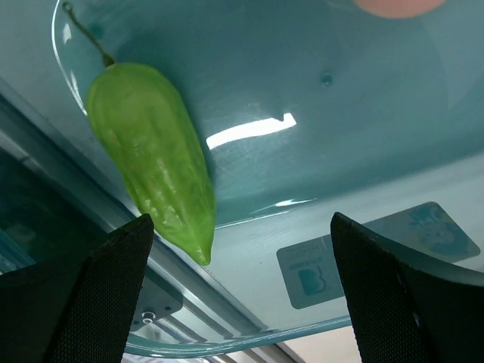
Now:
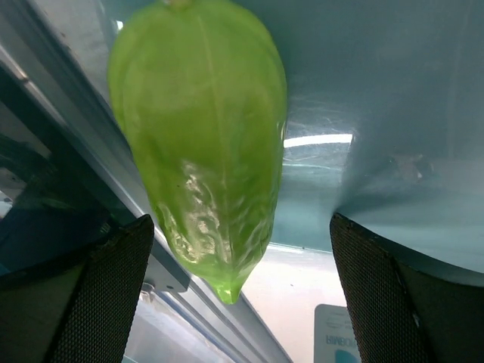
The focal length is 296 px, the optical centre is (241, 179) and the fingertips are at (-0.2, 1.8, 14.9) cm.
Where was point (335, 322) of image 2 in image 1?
[292, 255]
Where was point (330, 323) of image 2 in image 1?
[290, 257]
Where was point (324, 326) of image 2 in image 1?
[285, 261]
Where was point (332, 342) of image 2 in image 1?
[294, 268]
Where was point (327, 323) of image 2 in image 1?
[287, 258]
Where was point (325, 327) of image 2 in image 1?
[286, 261]
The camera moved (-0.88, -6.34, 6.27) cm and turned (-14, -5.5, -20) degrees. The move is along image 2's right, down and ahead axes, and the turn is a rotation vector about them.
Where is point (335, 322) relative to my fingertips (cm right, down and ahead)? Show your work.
Match in image 1: (292, 255)
Lens distortion: small
With the camera's turn undone = (292, 255) rotated by (14, 5.5, 20) degrees = (302, 200)
Parallax in y = 200 - 322 = -122 px
Pixels from centre = 200 - 179 = 21 px
Depth = (focal length * move down - pixels from centre * move ahead) / parallax = (296 * (-6.34) - 21 * 6.27) / (-122) = (-1876.64 - 131.67) / (-122) = -2008.31 / (-122) = 16.5 cm
Right of the camera: about 5.4 cm
Down from the camera: about 8.2 cm
From the fingertips = (right, down, depth) - fingertips = (5.4, 8.2, 16.5) - (-0.2, 1.8, 14.9) = (5.6, 6.4, 1.6) cm
Between the fingers? no
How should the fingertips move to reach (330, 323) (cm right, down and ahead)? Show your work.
Match in image 1: (290, 257)
Lens distortion: small
With the camera's turn undone = (290, 257) rotated by (14, 5.5, 20) degrees = (300, 201)
Parallax in y = 201 - 323 = -122 px
Pixels from centre = 201 - 179 = 22 px
Depth = (focal length * move down - pixels from centre * move ahead) / parallax = (296 * (-6.34) - 22 * 6.27) / (-122) = (-1876.64 - 137.94) / (-122) = -2014.58 / (-122) = 16.5 cm
Right of the camera: about 5.1 cm
Down from the camera: about 8.2 cm
From the fingertips = (right, down, depth) - fingertips = (5.1, 8.2, 16.5) - (-0.2, 1.8, 14.9) = (5.3, 6.4, 1.6) cm
Between the fingers? no
